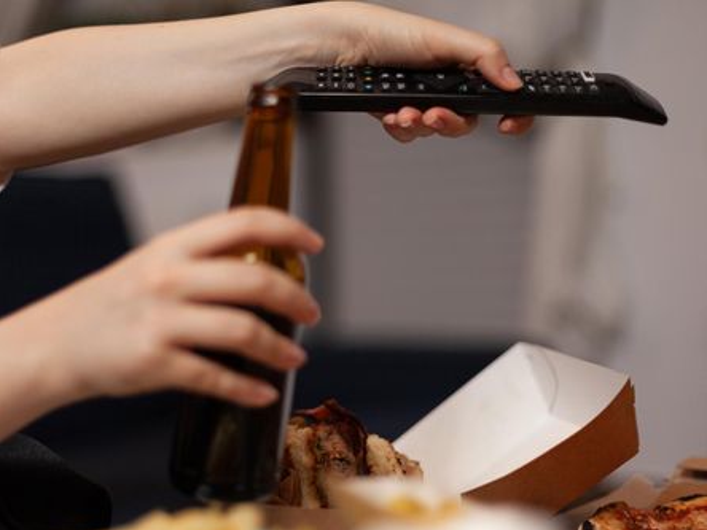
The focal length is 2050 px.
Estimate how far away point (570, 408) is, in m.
1.276
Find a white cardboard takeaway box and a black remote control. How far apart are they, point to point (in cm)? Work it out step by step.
White cardboard takeaway box: at (516, 436), depth ≈ 128.6 cm
Black remote control: at (468, 91), depth ≈ 123.7 cm
Gap in the image plane ≈ 21.5 cm
Depth gap = 128.6 − 123.7 = 4.9 cm
Total distance = √(gap in the image plane² + depth gap²) = √(21.5² + 4.9²) = 22.1 cm
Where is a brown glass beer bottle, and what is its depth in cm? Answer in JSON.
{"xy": [228, 427], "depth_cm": 97.2}
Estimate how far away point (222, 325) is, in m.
0.909
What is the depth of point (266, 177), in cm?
98.8
